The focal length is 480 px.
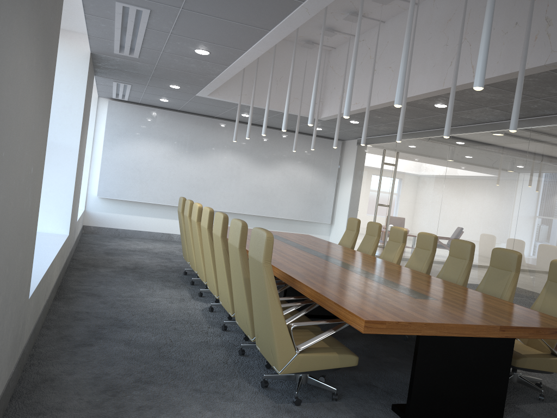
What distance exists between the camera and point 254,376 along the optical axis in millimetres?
4498

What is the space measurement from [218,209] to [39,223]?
616 centimetres

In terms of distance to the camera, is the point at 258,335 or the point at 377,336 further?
the point at 377,336

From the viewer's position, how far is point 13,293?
10.3 ft

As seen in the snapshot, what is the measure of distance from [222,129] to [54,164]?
20.2ft

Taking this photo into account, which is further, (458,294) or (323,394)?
(458,294)

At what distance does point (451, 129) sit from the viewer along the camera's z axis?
32.4 ft

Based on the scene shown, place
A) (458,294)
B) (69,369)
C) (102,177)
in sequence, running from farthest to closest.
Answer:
(102,177)
(458,294)
(69,369)

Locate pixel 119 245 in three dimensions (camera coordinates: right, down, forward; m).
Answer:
(-3.69, 0.84, 11.22)

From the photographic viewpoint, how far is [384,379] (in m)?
4.86

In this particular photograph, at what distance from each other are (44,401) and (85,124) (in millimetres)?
5901

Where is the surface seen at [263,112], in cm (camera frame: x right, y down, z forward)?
(-35, -225, 1130)

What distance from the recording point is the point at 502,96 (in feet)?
22.5

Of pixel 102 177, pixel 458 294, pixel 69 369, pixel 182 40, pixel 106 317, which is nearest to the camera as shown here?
pixel 69 369

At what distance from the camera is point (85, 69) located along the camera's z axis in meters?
7.55

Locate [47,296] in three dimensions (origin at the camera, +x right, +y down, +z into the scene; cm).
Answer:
(-257, 98, 536)

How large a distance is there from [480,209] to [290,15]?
5.79 meters

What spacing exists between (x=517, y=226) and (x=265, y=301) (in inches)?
229

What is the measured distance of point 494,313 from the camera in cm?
439

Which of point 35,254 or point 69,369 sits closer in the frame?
point 69,369

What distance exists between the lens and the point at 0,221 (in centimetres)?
247

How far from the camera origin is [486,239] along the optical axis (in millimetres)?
8673

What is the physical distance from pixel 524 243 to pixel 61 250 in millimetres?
7094
